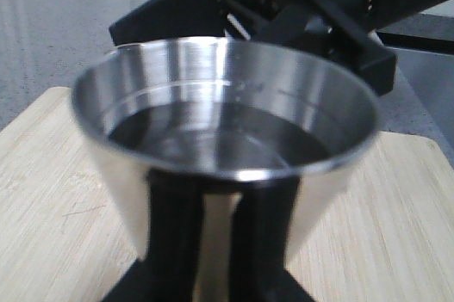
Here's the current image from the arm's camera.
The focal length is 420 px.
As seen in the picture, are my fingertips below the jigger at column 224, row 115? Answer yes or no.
Yes.
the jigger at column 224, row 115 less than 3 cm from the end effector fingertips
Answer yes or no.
No.
